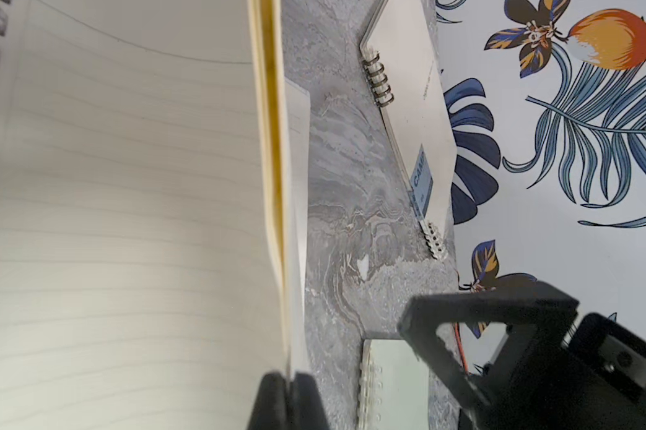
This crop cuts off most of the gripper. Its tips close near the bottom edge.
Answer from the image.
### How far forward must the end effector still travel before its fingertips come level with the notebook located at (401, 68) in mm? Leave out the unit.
338

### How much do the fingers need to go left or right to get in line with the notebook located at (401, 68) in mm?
107 to the right

